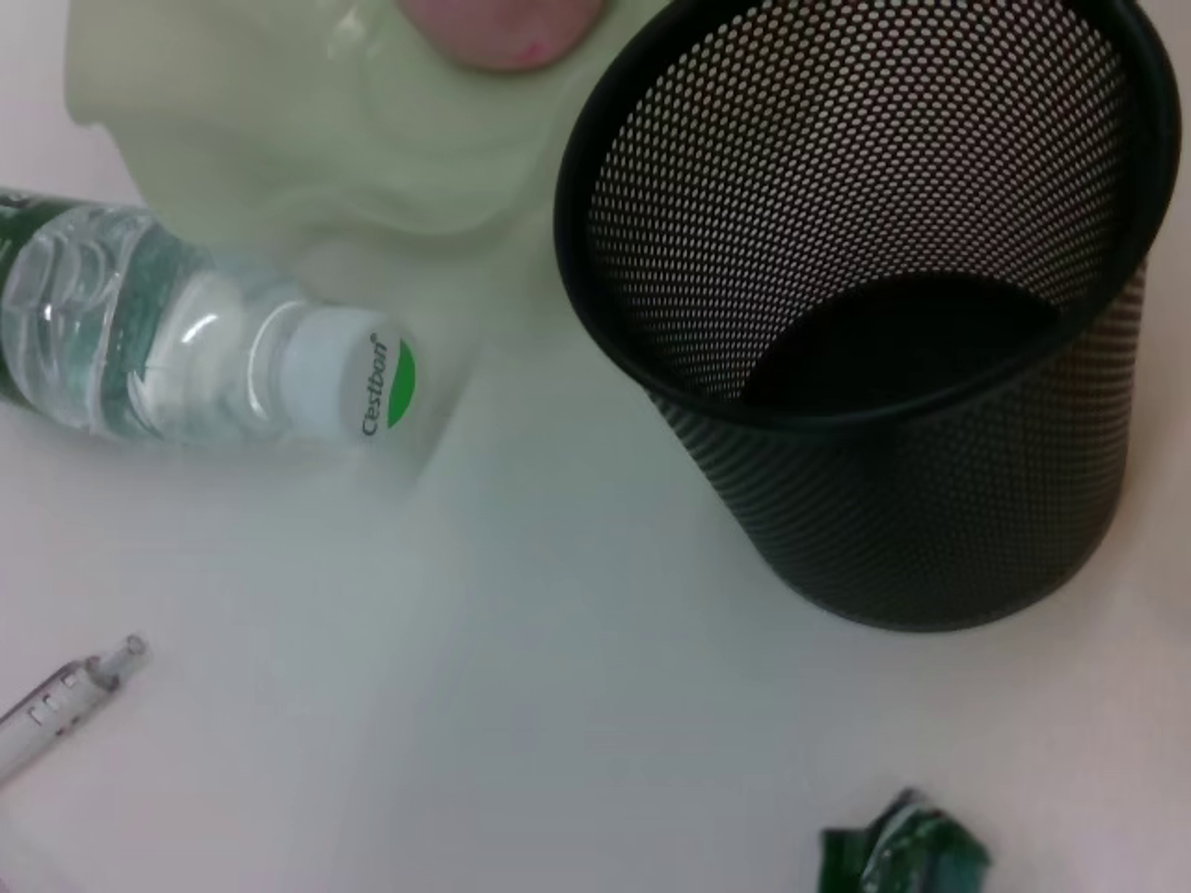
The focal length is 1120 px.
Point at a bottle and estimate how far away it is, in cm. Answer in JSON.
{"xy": [138, 335], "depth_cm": 27.1}
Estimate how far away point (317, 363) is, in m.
0.260
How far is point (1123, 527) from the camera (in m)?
0.223
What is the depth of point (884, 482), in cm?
16.0
